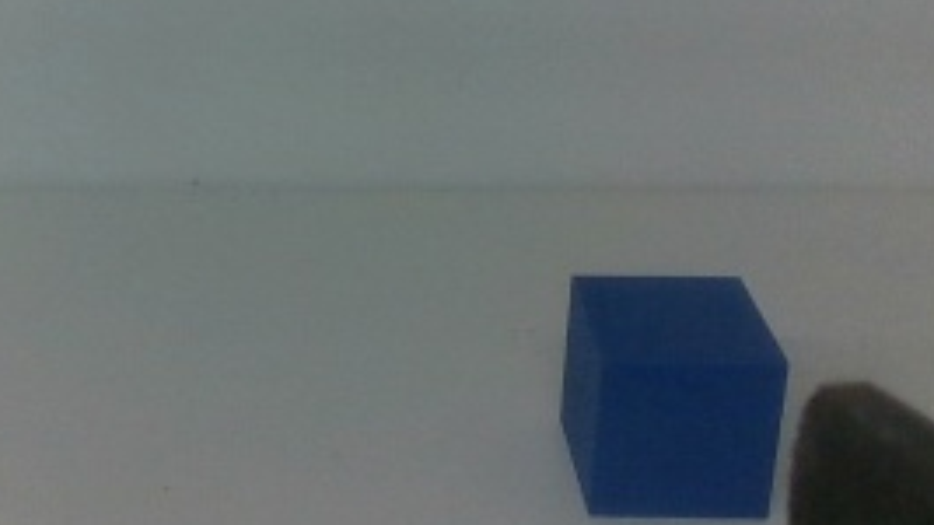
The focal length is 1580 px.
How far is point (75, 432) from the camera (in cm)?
48.9
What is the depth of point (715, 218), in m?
0.625
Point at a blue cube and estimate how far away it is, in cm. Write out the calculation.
Location: (669, 404)
Opposite edges: (673, 278), (673, 516)
Span in the image = 516 - 278 = 238 px
Actual span ~ 6.9 cm
Distance = focal length * actual span / span in the image = 1580 * 6.9 / 238 = 45.8 cm
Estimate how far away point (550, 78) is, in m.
0.638
